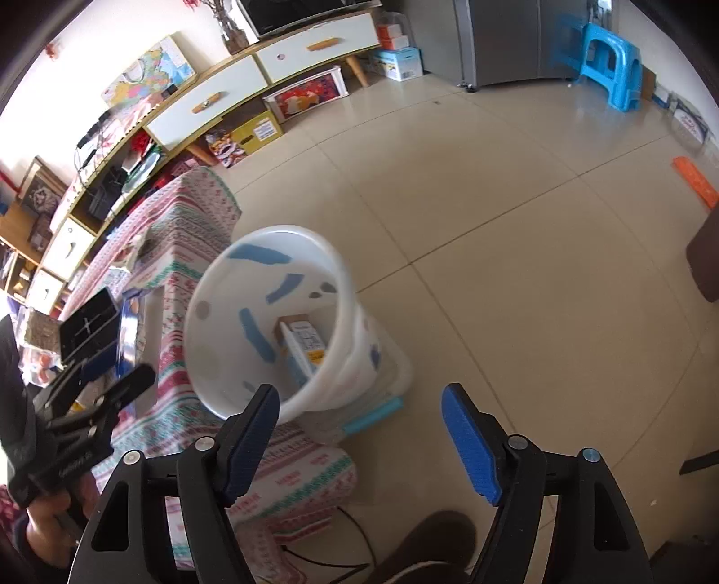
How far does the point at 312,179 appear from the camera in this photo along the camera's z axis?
0.725 metres

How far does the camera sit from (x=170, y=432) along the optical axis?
197 mm

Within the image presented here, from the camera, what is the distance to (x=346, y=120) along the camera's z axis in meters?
0.820

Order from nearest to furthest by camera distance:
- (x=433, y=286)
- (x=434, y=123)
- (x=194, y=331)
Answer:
(x=194, y=331)
(x=433, y=286)
(x=434, y=123)

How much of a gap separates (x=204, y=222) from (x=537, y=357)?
62.3cm

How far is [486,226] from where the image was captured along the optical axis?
1.769ft

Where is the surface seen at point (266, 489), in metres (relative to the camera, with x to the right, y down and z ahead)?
(-0.092, 0.170, 0.221)

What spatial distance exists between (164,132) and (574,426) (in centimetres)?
147.0

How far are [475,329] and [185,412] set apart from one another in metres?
0.459

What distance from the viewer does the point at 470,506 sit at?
36.5 centimetres

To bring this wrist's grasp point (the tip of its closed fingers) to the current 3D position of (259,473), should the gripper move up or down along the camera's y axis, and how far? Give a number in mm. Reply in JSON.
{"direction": "down", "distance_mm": 125}

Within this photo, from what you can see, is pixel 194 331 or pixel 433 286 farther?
pixel 433 286

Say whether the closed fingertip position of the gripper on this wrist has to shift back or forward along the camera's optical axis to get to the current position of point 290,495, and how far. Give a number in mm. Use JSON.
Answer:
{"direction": "forward", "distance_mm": 112}

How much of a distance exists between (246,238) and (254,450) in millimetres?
235

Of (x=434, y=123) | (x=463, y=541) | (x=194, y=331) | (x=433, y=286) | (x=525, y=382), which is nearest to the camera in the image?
(x=194, y=331)

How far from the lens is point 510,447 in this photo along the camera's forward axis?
0.069 metres

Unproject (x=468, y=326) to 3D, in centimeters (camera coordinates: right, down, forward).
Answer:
(19.5, 1.8, 47.9)

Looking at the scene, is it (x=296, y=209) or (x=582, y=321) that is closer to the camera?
(x=582, y=321)

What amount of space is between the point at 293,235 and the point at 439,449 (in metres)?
0.398

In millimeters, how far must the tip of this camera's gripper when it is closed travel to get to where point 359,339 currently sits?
130

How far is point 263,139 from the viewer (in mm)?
861

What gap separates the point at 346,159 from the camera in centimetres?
72.6

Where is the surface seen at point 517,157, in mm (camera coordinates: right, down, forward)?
(439, -447, 591)

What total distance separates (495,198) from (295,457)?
65.6 cm

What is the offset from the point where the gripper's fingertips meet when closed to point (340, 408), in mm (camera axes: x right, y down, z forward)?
(-28, 85, 224)

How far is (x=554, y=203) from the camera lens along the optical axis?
517 mm

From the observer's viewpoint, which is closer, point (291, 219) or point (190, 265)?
point (190, 265)
